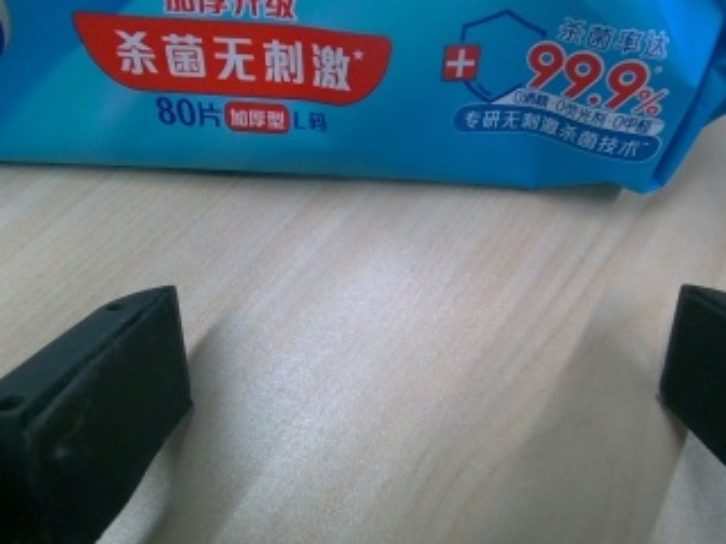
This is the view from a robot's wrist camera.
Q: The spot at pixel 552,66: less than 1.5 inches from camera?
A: no
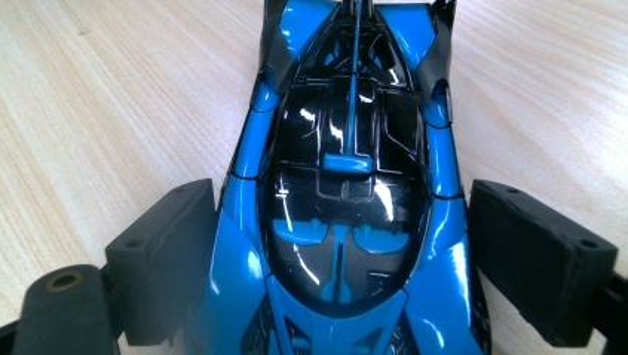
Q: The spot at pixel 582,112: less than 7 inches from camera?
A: yes
